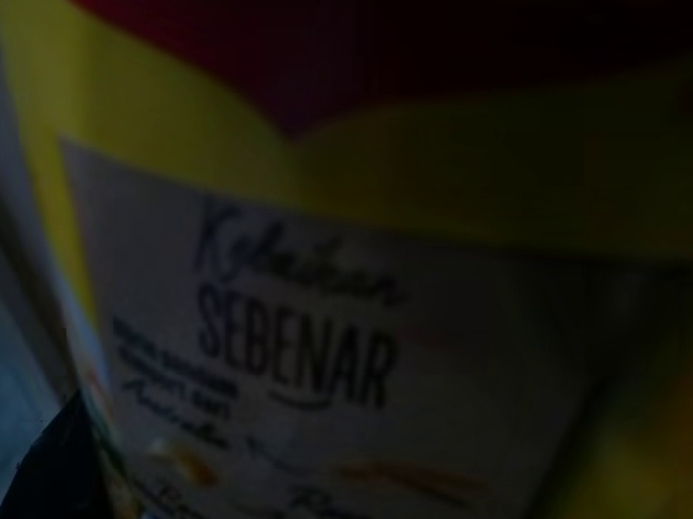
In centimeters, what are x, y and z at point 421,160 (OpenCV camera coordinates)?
(0.6, -0.8, 4.9)

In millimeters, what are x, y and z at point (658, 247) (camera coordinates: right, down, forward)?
(26, -1, 51)

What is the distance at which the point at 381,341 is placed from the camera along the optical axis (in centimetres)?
5.5

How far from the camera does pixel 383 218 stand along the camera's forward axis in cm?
5.0

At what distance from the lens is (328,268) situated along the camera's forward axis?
53mm

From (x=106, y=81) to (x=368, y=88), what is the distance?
2.3cm

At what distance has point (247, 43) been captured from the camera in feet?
0.154

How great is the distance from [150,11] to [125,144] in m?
0.012

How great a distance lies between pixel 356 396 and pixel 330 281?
0.040ft

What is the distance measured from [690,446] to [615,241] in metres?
0.025

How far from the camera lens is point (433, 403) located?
0.187 ft

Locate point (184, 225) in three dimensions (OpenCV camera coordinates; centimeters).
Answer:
(-1.5, -0.3, 5.4)

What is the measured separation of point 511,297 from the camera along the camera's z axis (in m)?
0.053

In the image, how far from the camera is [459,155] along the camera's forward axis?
0.048 metres

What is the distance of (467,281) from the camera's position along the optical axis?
0.171 ft

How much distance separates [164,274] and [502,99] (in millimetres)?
34

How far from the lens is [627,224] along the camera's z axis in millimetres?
50
